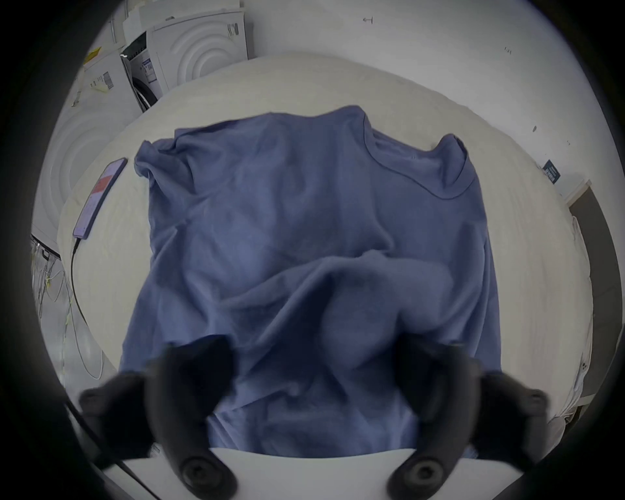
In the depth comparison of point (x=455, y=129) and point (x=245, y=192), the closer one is point (x=245, y=192).
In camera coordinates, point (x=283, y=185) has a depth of 0.16 m.
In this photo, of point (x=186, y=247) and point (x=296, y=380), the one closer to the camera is point (x=296, y=380).
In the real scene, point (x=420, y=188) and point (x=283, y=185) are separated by 0.15 m, point to point.
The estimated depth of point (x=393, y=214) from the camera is 0.16 m.
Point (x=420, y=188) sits 0.18 m from the camera.
